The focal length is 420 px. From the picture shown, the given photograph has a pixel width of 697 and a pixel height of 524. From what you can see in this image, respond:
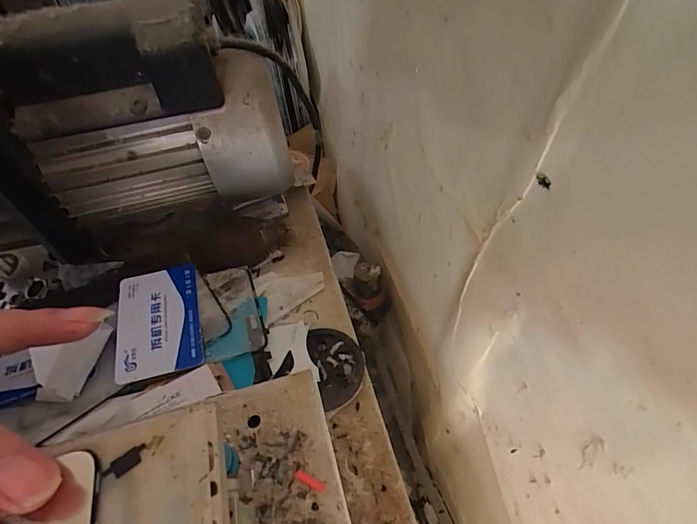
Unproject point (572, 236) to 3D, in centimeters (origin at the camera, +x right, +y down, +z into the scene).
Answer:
(7.6, -0.9, 14.4)

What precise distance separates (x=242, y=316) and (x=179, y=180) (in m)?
0.106

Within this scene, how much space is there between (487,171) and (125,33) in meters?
0.218

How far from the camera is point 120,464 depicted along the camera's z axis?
0.423 ft

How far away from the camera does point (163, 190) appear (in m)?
0.303

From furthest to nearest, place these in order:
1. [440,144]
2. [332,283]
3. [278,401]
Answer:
[332,283]
[440,144]
[278,401]

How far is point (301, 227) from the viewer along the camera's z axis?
1.213 feet

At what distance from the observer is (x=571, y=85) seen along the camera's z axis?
4.87 inches

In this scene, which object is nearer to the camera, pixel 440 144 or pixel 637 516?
pixel 637 516

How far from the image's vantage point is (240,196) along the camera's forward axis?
330 millimetres

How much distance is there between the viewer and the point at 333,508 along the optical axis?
163 mm

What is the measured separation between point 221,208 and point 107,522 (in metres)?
0.296

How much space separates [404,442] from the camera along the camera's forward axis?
1.244 ft

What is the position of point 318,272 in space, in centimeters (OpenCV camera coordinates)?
(-2.4, 0.8, 34.0)

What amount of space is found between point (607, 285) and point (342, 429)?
18.0cm

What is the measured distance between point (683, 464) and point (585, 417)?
41 millimetres

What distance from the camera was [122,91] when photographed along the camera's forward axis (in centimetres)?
26.5

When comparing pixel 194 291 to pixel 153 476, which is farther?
pixel 194 291

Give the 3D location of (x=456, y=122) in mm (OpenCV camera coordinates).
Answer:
(53, -68, 207)

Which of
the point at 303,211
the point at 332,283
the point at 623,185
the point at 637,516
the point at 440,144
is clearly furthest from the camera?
the point at 303,211

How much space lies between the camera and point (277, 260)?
0.355 meters

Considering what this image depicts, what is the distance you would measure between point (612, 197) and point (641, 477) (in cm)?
9.1

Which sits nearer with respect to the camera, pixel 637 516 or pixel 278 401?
pixel 637 516
